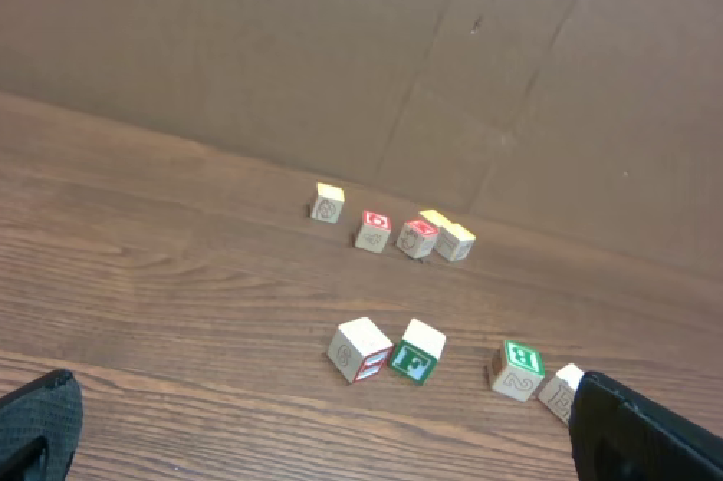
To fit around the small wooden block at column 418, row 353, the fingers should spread 3.0 cm.
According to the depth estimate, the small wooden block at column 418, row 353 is 33.7 cm from the camera.
